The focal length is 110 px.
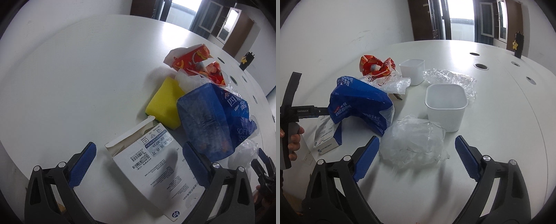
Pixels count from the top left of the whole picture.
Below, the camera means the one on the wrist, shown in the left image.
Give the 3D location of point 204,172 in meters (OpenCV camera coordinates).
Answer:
(0.052, 0.048, 0.064)

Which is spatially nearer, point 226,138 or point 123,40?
point 226,138

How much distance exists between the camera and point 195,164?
0.080 m

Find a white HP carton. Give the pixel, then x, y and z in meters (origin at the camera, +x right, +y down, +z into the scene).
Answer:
(155, 172), at (0.018, 0.065, 0.105)

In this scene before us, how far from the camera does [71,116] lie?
15.1 centimetres

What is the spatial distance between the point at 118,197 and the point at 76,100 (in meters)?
0.172

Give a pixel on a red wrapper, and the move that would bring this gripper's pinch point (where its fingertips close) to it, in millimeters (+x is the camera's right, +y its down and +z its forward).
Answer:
(195, 60), offset (99, -130, 21)

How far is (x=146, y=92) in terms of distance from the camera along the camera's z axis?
0.649 ft

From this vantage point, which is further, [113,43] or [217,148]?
[113,43]

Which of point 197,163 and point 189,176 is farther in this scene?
point 189,176

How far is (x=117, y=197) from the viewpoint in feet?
0.352

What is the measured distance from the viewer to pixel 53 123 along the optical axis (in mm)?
137

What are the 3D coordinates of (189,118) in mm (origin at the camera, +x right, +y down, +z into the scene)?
(69, 6, 135)

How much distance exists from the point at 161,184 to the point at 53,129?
181 mm

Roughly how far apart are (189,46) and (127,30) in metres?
0.305

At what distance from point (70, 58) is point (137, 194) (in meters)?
0.350

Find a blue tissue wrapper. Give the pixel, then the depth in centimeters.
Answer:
(212, 119), 11.1 centimeters

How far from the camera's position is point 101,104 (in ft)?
0.559

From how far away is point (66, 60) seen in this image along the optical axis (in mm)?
219

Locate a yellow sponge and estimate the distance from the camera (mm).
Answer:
[164, 105], 157 mm

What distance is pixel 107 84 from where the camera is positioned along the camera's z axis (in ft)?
0.636
